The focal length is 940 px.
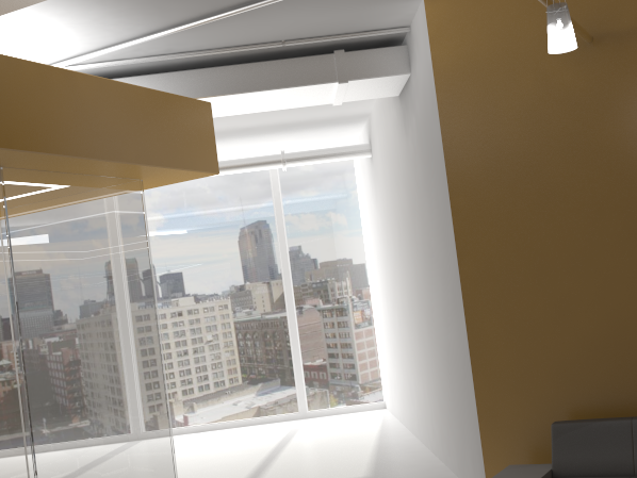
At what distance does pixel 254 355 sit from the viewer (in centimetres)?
1615

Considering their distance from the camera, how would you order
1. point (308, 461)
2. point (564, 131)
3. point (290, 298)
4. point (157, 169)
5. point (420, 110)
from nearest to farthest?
point (564, 131) < point (157, 169) < point (420, 110) < point (308, 461) < point (290, 298)

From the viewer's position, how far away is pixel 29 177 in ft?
24.7

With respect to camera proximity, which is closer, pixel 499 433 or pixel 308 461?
pixel 499 433

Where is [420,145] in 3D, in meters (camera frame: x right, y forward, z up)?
(1.02, 9.51, 0.93)

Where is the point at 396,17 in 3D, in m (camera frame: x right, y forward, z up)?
(0.73, 8.94, 2.07)

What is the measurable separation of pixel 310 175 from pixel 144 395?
853 centimetres

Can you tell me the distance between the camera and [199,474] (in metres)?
11.7

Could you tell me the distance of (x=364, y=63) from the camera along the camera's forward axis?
9.55m

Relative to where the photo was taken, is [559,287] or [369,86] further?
[369,86]

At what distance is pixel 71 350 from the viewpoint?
25.1ft

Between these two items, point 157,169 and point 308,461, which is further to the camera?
point 308,461

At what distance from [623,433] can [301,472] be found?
4.66 m

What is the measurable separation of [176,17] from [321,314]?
8.83m

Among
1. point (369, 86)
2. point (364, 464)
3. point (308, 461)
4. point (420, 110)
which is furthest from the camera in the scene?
point (308, 461)

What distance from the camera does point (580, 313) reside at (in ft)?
25.5

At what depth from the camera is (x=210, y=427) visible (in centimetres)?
1598

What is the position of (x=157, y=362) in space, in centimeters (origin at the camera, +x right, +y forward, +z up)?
(-148, 862, -114)

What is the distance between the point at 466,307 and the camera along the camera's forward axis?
8231 millimetres

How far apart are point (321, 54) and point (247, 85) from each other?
80 centimetres

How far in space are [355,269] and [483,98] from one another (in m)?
8.37

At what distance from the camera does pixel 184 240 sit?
1624cm

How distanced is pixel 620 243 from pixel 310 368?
9179 millimetres
